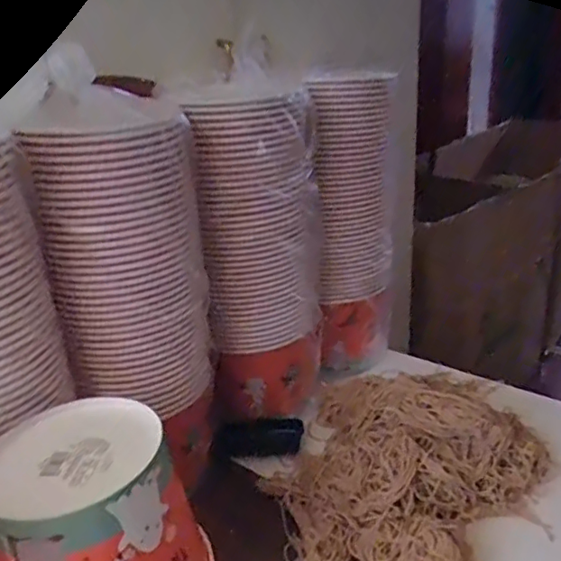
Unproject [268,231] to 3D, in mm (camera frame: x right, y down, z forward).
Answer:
(-13, -54, 628)

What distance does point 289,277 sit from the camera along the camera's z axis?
26.06 inches

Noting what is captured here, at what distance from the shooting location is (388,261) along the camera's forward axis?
0.86 meters

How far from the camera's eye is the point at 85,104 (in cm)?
49.7

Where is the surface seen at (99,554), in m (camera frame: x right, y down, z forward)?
(-0.114, 0.172, 0.360)

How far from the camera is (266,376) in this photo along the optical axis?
727 millimetres

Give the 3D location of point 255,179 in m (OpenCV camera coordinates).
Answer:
(-0.026, -0.105, 0.600)

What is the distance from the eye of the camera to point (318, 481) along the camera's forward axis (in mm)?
616

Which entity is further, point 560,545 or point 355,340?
point 355,340

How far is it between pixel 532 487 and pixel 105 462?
1.524 ft

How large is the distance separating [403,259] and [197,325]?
0.59 meters

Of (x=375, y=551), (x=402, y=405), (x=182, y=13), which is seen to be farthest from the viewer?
(x=182, y=13)

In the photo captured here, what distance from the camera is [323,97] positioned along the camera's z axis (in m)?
0.79

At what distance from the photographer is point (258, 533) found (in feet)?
2.02

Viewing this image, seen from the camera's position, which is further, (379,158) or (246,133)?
(379,158)

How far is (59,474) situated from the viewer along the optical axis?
397 millimetres

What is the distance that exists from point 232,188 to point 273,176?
0.05 meters

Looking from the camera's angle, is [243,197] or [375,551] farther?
[243,197]

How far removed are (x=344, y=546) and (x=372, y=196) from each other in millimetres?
457

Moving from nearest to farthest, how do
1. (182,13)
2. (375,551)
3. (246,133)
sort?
(375,551) → (246,133) → (182,13)

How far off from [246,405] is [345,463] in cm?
15.9

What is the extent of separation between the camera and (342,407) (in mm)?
741

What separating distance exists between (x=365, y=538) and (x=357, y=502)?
1.48 inches
